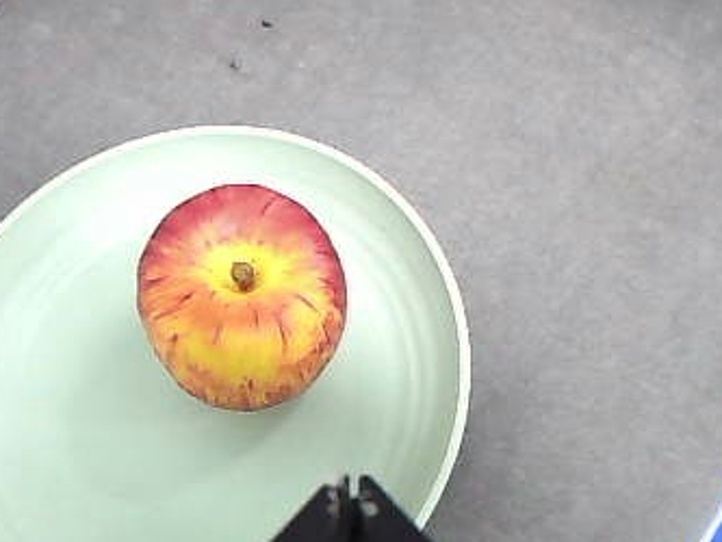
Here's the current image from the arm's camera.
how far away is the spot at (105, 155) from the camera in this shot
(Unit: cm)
38.4 centimetres

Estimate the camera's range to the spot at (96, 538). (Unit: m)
0.345 metres

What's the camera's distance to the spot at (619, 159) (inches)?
15.1 inches

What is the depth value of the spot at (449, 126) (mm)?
400 millimetres

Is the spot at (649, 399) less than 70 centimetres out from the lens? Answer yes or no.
Yes

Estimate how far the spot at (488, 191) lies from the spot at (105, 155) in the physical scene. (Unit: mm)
150 millimetres

